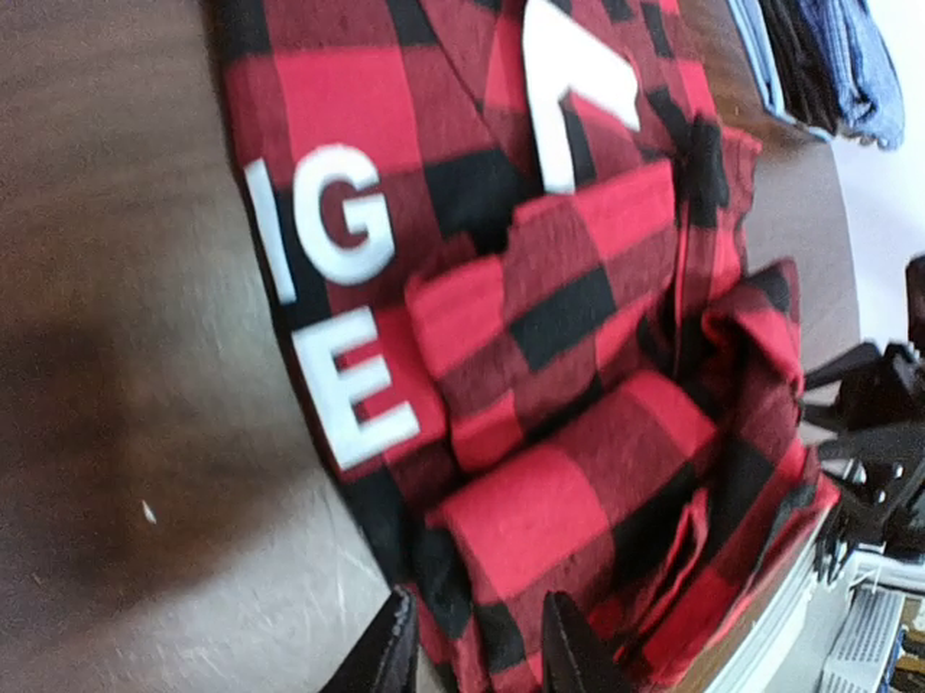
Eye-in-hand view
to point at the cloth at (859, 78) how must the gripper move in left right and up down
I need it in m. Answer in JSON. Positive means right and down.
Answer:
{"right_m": 0.305, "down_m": -0.187}
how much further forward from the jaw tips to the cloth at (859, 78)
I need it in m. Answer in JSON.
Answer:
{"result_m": 0.270}
